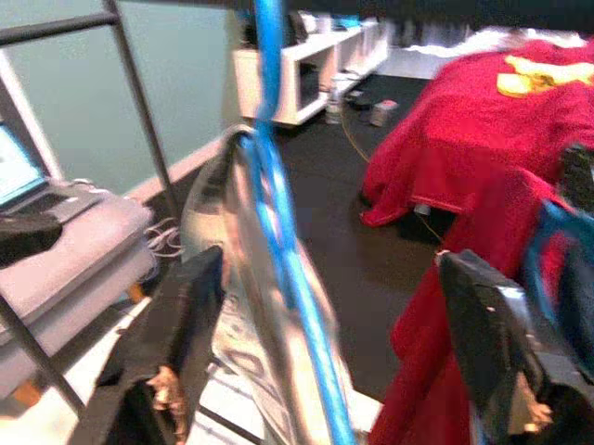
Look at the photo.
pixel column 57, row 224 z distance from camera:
0.20m.
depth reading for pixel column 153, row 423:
0.07m.
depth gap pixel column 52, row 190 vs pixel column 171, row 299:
0.98m.
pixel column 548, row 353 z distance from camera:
0.07m.
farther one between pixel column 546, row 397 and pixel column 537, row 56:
Pixel column 537, row 56.
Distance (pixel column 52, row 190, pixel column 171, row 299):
1.18m.
